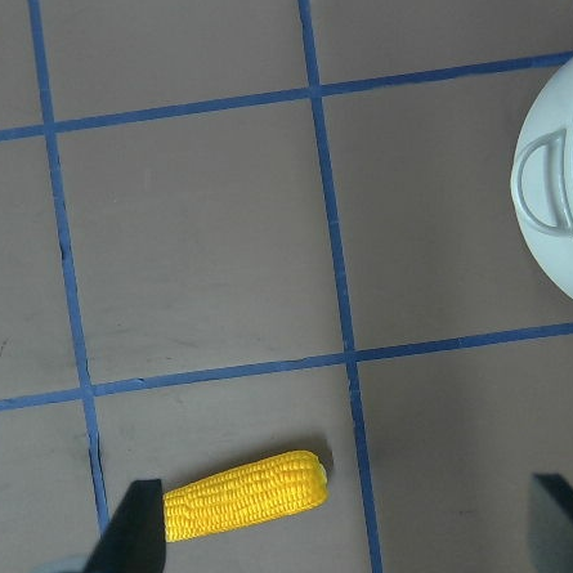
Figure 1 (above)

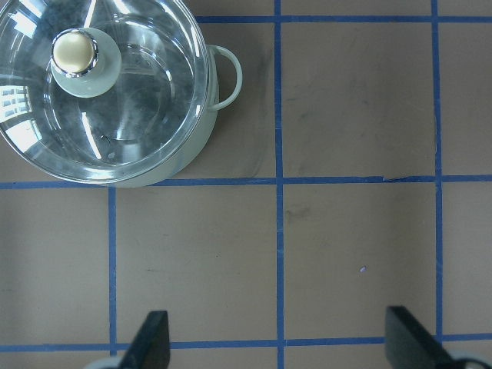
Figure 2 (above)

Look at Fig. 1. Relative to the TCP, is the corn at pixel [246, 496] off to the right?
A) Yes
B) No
B
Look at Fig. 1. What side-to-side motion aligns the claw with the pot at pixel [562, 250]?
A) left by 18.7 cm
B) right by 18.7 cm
B
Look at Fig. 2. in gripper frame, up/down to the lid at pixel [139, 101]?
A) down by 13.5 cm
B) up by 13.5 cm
B
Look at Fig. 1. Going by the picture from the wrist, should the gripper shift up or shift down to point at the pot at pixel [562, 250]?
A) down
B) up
B
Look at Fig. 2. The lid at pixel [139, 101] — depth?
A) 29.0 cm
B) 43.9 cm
B
